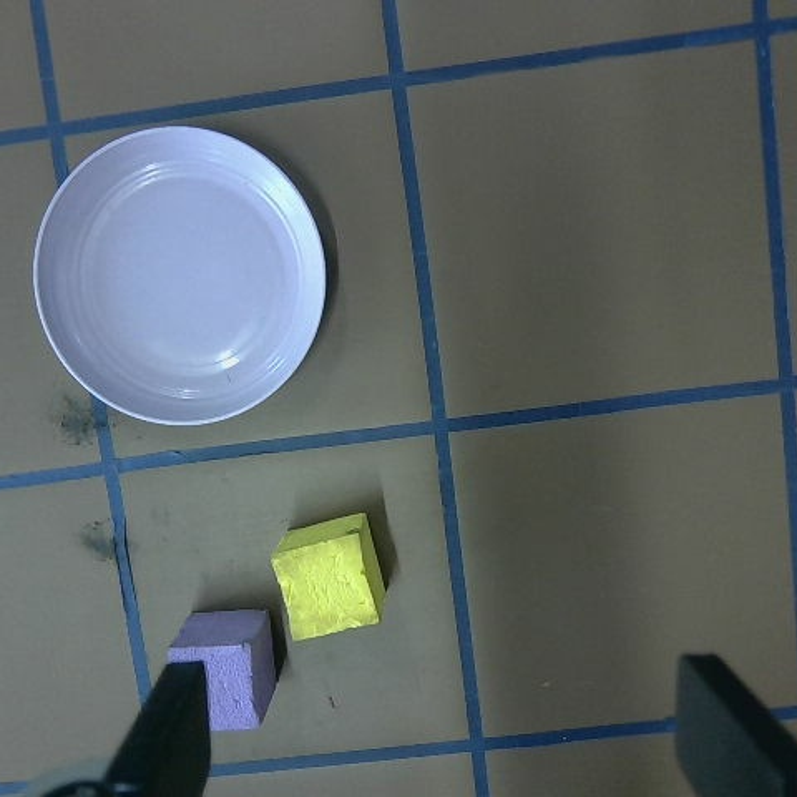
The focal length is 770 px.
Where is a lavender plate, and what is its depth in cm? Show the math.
Location: (180, 276)
Endpoints: (180, 127), (180, 425)
Span in pixels = 425 − 127 = 298 px
Actual span ≈ 20.1 cm
Depth = focal length × actual span ÷ span in pixels = 770 × 20.1 ÷ 298 = 51.9 cm
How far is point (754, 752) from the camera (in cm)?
11.4
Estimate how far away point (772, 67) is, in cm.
51.2
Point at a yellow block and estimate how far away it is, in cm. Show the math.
Location: (329, 580)
Endpoints: (315, 524), (341, 631)
Span in pixels = √((341 − 315)² + (631 − 524)²) = 110 px
Actual span ≈ 7.3 cm
Depth = focal length × actual span ÷ span in pixels = 770 × 7.3 ÷ 110 = 51.1 cm
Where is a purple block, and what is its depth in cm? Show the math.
Location: (228, 668)
Endpoints: (217, 611), (228, 732)
Span in pixels = √((228 − 217)² + (732 − 611)²) = 121 px
Actual span ≈ 8.3 cm
Depth = focal length × actual span ÷ span in pixels = 770 × 8.3 ÷ 121 = 52.8 cm
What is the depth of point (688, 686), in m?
0.139
